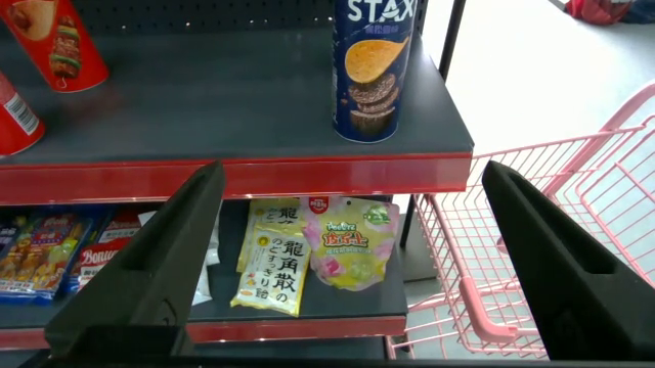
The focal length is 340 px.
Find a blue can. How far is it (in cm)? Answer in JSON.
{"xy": [374, 21], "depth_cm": 23.7}
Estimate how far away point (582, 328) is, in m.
0.08
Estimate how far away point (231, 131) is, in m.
0.34
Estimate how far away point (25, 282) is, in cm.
66.7
